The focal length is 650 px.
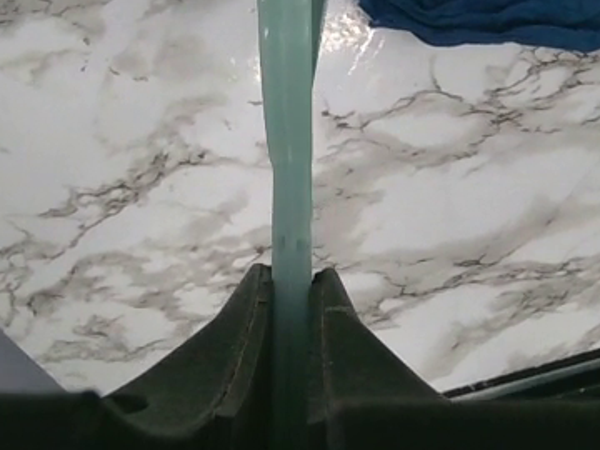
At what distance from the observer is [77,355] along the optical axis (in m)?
0.427

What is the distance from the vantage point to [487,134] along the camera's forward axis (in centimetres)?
31.2

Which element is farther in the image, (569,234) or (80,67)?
(569,234)

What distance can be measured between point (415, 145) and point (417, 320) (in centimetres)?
12.3

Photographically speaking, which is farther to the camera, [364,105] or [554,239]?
[554,239]

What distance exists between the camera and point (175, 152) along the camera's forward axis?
12.89 inches

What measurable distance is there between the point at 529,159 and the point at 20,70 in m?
0.247

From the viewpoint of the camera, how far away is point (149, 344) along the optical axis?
1.368 ft

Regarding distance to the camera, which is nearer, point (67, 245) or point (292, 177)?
point (292, 177)

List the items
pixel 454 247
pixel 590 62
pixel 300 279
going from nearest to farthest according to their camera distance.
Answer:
pixel 300 279 → pixel 590 62 → pixel 454 247

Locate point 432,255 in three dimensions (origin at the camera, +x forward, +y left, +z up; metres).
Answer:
(0.362, -0.074, -0.017)

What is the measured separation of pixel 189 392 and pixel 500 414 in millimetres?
49

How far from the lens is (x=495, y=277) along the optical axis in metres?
0.369

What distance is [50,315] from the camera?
404mm

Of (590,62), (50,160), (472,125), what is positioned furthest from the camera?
(50,160)

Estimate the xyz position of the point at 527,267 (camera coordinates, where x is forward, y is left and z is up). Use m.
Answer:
(0.364, -0.128, -0.024)

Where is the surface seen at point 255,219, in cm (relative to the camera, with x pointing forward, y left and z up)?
(35.1, 2.3, 0.3)

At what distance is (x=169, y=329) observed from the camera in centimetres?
40.7

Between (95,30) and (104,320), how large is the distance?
187 millimetres

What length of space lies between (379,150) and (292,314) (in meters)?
0.219

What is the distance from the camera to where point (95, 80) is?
1.000 feet

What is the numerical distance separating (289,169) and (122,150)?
8.32 inches

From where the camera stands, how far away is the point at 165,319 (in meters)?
0.402
